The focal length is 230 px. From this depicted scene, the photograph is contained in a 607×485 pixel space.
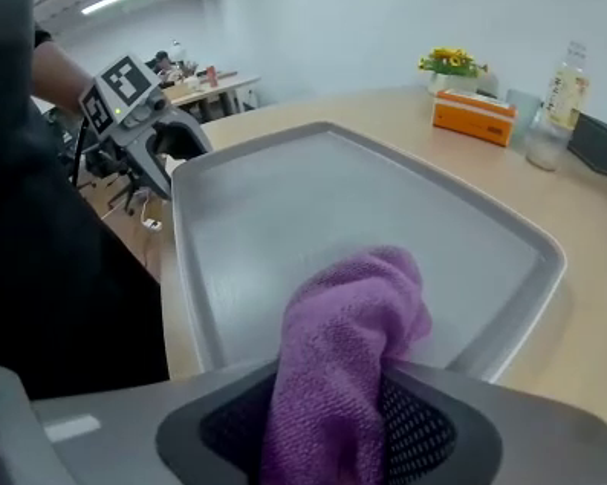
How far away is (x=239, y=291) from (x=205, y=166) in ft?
0.784

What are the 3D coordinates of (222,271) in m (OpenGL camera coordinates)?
(-0.065, -0.023, -0.181)

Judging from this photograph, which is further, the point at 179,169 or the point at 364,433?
the point at 179,169

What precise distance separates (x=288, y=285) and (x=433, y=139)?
37.9cm

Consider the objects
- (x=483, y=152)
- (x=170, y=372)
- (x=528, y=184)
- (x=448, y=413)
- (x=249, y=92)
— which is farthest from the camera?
(x=249, y=92)

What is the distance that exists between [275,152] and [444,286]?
0.960ft

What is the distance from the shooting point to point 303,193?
244 millimetres

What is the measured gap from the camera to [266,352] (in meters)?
0.128

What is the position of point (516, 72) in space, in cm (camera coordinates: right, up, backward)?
(67.8, 57.5, -46.2)

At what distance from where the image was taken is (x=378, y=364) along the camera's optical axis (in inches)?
3.15

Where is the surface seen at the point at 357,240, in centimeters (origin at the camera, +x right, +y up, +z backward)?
(4.3, 0.1, -18.2)

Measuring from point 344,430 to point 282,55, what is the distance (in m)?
2.612

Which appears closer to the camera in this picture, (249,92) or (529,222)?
(529,222)

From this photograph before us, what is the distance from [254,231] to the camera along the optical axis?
210 mm

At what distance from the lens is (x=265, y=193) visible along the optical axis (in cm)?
25.5

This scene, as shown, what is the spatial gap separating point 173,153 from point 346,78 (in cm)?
139.4

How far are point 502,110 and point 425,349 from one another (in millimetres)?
448

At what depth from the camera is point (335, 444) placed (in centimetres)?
6.4

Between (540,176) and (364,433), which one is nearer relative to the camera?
(364,433)

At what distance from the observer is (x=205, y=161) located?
0.323 meters

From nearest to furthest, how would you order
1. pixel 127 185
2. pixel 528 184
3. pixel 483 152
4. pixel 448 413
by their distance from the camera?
pixel 448 413
pixel 528 184
pixel 483 152
pixel 127 185

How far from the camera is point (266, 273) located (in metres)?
0.173

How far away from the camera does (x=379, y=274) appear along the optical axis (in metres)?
0.107
